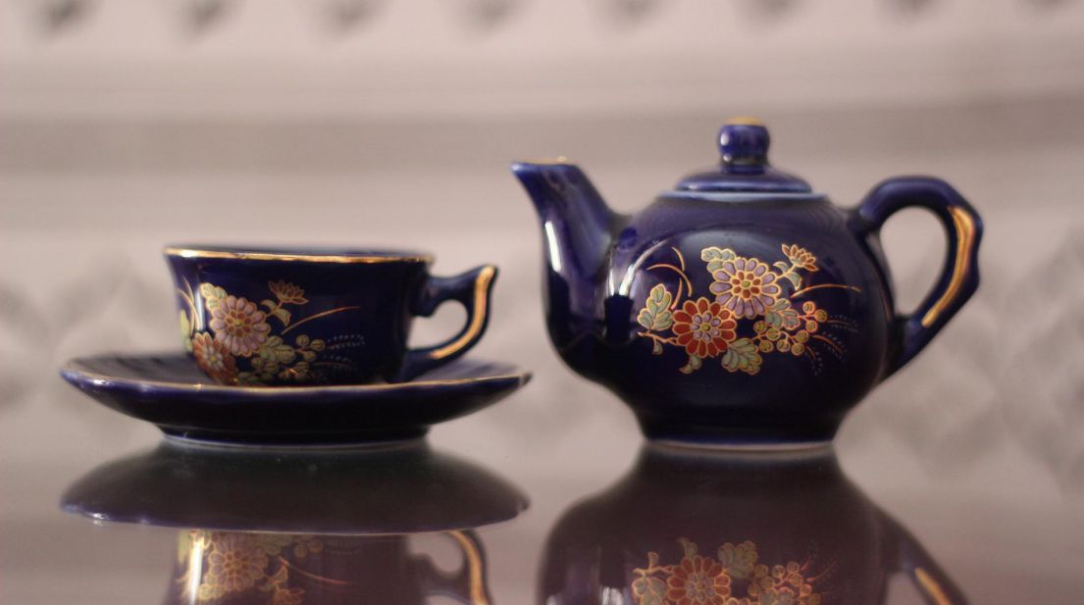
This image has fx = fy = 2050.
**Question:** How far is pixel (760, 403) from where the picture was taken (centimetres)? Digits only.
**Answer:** 39.6

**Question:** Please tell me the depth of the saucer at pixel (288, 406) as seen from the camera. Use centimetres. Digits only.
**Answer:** 37.7

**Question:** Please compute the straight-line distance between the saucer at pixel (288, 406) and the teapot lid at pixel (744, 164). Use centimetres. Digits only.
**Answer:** 10.6

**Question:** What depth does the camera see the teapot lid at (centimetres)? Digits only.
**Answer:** 41.5

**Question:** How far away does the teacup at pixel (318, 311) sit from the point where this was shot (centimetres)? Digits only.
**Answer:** 39.6

